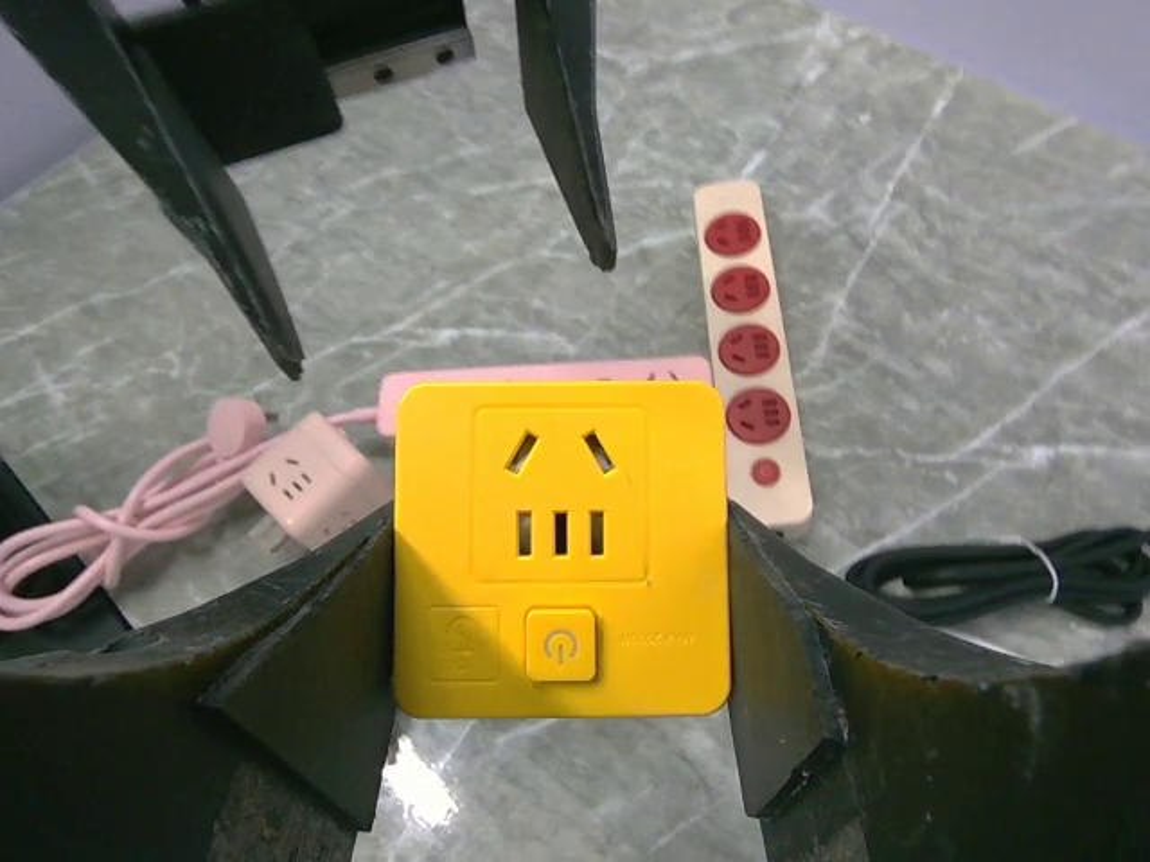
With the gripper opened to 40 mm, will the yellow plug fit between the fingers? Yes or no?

no

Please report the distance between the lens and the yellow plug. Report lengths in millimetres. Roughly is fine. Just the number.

123

